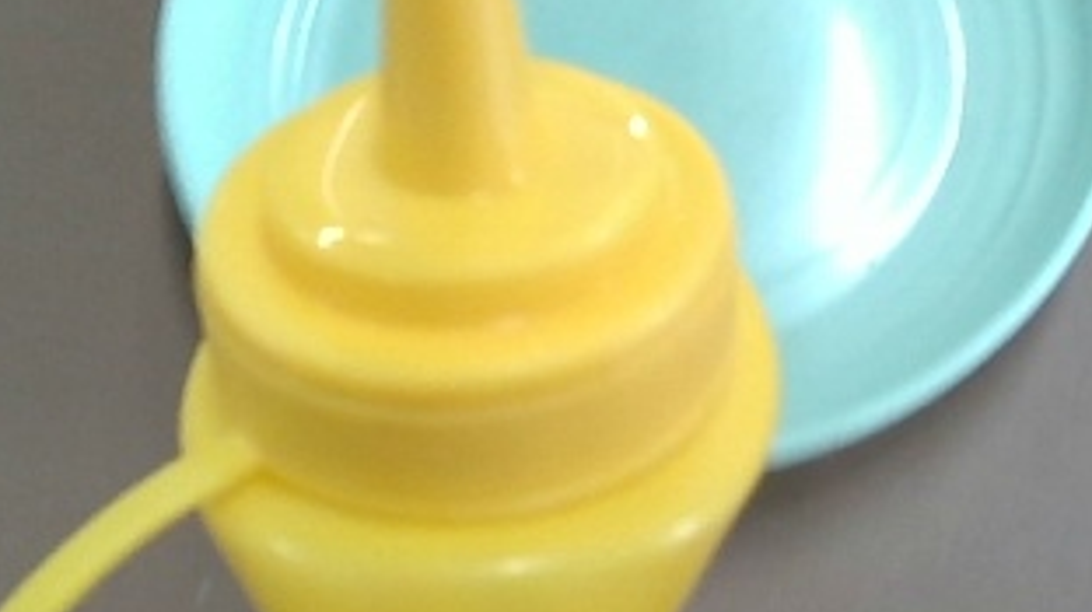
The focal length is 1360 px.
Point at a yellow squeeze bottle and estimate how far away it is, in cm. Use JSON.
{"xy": [488, 351], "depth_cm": 9.4}
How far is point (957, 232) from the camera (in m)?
0.267
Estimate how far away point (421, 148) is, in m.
0.099
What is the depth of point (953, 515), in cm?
25.4
